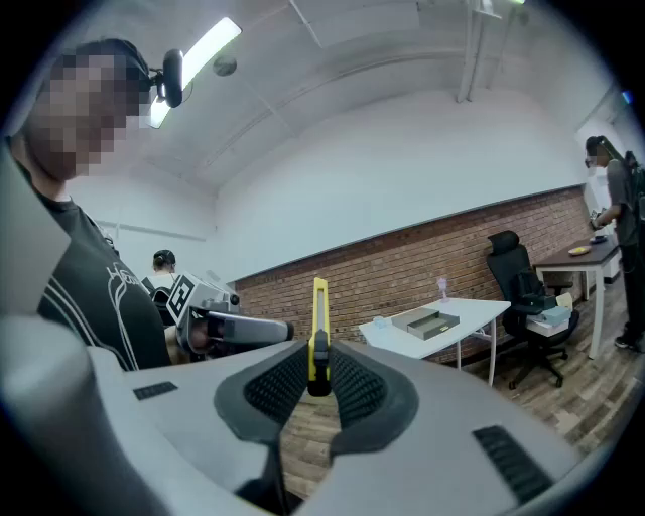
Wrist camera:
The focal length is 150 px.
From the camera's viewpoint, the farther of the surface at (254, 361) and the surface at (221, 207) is the surface at (221, 207).
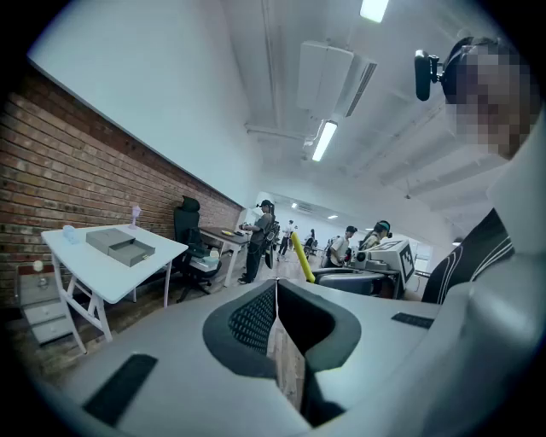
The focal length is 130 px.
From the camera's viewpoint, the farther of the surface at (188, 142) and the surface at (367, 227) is the surface at (367, 227).
